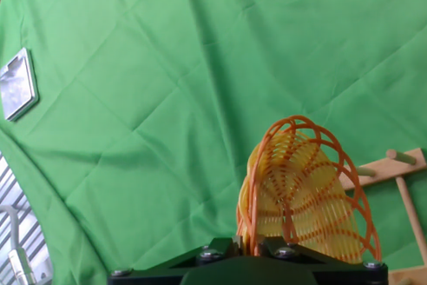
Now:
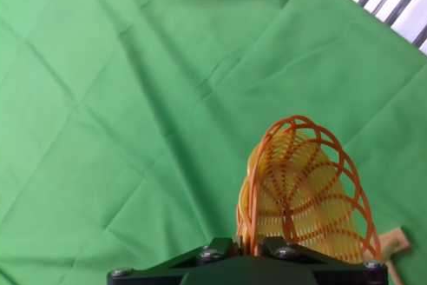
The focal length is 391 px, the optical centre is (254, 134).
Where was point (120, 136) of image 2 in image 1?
[161, 44]
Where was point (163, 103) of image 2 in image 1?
[207, 14]
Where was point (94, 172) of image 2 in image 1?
[132, 76]
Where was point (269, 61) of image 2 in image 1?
out of view
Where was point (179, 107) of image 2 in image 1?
[221, 18]
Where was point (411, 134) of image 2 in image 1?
out of view
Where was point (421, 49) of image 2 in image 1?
out of view
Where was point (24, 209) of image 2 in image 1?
[64, 107]
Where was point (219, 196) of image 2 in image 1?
[244, 107]
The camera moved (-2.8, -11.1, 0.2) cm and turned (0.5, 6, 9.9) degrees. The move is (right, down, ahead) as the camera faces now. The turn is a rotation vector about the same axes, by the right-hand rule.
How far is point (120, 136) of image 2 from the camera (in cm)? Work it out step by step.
In image 1: (161, 44)
Lens distortion: small
Corrected for the turn = (161, 44) rotated by (-0.5, -6, -9.9) degrees = (102, 66)
Shift in y = 66 - 136 = -70 px
Pixels from centre = 66 - 134 = -68 px
Depth = (focal length * move down - pixels from centre * move ahead) / shift = (391 * (-11.1) - (-68) * 0.2) / (-70) = (-4340.1 - (-13.6)) / (-70) = -4326.5 / (-70) = 61.8 cm
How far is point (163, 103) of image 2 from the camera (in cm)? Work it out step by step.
In image 1: (207, 14)
Lens distortion: small
Corrected for the turn = (207, 14) rotated by (-0.5, -6, -9.9) degrees = (145, 29)
Shift in y = 29 - 103 = -74 px
Pixels from centre = 29 - 134 = -105 px
Depth = (focal length * move down - pixels from centre * move ahead) / shift = (391 * (-11.1) - (-105) * 0.2) / (-74) = (-4340.1 - (-21)) / (-74) = -4319.1 / (-74) = 58.4 cm
